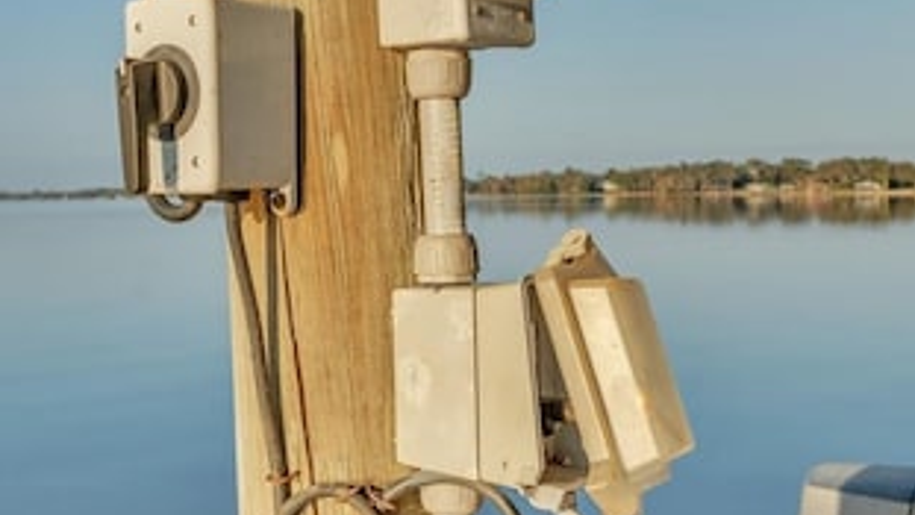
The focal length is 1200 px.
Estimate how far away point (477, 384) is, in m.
0.80
